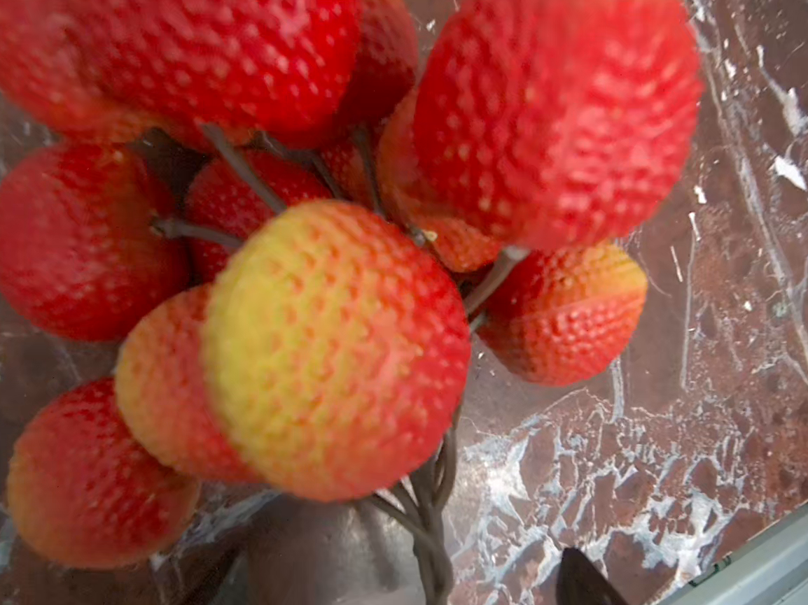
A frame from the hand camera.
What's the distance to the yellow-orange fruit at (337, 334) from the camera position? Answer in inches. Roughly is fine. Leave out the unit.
2
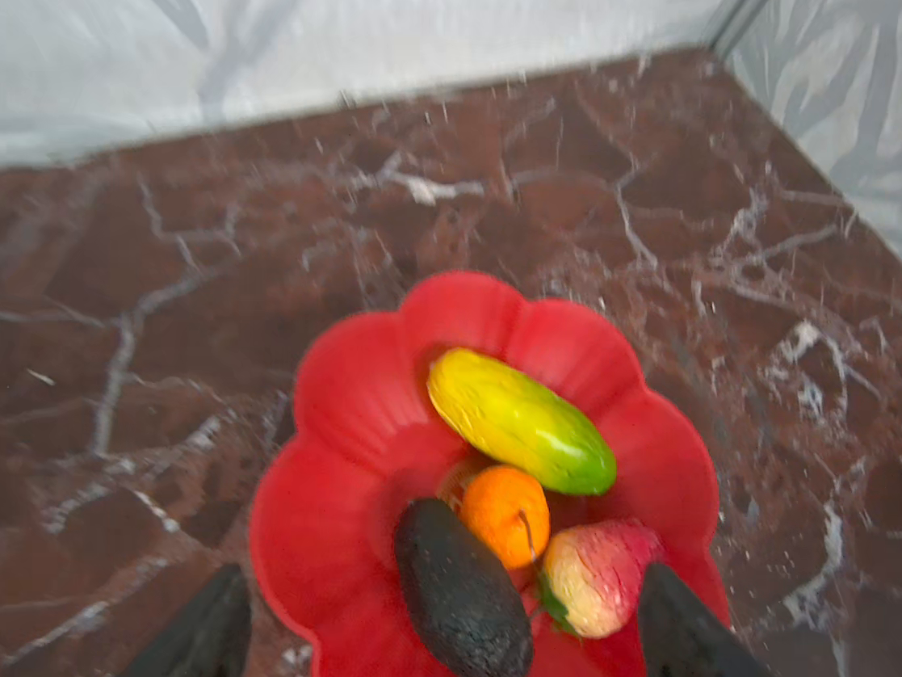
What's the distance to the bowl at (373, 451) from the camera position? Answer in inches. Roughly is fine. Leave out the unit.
13
